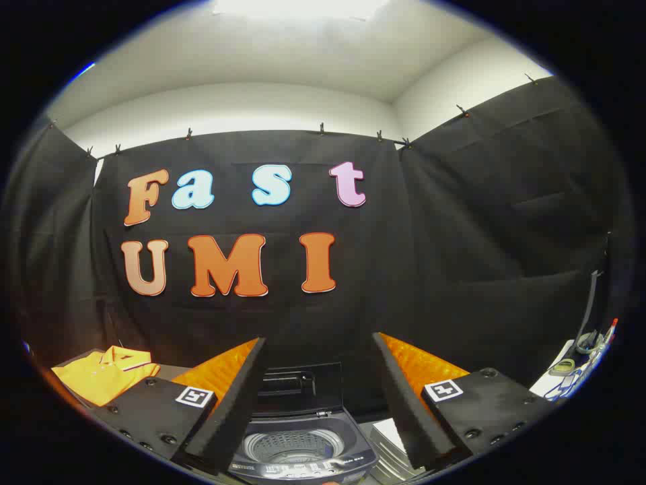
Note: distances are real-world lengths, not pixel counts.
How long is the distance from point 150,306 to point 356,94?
2936 millimetres

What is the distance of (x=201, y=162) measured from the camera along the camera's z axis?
1004 millimetres

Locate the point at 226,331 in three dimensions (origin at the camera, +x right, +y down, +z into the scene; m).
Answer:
(-0.460, 0.485, 0.882)

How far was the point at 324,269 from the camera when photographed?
1.07 m

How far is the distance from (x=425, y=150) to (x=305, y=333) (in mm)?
1389

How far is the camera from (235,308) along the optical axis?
91.6 centimetres

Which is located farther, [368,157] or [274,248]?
[368,157]

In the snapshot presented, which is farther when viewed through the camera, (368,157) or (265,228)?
(368,157)

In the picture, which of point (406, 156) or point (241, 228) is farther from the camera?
point (406, 156)

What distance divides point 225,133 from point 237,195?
0.53m

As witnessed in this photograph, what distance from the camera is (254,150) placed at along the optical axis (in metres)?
1.10

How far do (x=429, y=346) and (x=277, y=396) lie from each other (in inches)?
35.36

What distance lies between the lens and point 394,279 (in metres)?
1.14

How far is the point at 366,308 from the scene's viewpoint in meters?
1.08

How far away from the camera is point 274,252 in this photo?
40.15 inches

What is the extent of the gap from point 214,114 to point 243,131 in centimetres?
65.9

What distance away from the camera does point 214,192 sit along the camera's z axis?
3.262 feet

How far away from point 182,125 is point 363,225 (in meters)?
1.69

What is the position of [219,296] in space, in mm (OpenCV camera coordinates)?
(-483, 290, 906)

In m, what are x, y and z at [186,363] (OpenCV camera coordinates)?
(-0.723, 0.737, 0.799)

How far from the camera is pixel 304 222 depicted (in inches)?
43.05
